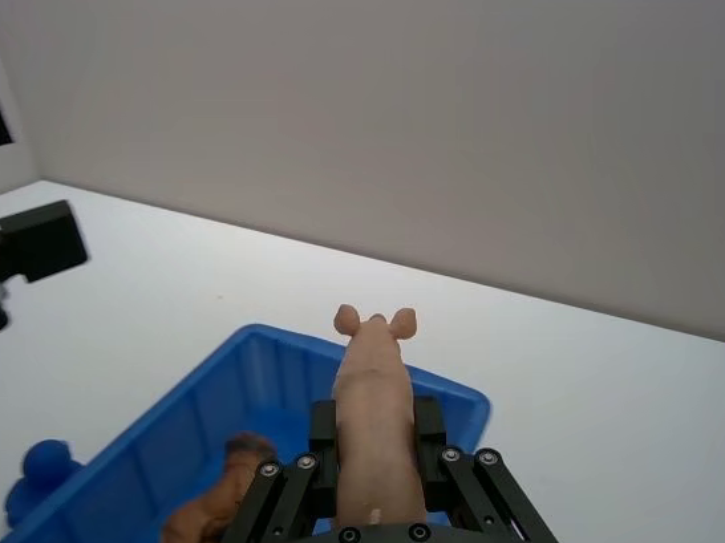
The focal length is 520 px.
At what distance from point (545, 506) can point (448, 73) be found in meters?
0.36

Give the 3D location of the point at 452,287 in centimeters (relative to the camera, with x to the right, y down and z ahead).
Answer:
(9.3, 1.7, 54.1)

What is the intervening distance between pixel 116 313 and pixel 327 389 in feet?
0.87

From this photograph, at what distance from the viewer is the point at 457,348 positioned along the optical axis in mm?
459

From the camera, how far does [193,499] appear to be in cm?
29.8

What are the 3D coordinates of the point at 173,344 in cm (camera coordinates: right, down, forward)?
(-17.1, 6.6, 46.9)

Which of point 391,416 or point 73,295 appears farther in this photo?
point 73,295

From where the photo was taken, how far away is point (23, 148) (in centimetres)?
77.3

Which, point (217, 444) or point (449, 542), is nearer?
point (449, 542)

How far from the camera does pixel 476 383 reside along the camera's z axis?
42.4cm

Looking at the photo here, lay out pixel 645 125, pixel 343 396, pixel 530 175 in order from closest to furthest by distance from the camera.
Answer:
pixel 343 396 < pixel 645 125 < pixel 530 175

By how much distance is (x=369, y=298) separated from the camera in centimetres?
52.6

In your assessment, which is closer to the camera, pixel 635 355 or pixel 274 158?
pixel 635 355

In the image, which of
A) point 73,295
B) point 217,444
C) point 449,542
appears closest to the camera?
point 449,542

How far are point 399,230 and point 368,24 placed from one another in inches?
8.14

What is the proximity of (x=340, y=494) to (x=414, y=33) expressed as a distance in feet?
1.40

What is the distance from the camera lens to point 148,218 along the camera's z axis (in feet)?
2.23

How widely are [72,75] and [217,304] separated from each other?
0.42 meters

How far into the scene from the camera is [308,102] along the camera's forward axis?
0.55 meters

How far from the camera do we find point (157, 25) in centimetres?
59.1

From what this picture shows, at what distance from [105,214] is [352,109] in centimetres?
37.8

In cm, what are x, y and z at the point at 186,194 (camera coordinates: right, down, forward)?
(-23.4, -10.2, 69.7)

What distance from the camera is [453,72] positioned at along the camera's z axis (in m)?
0.47
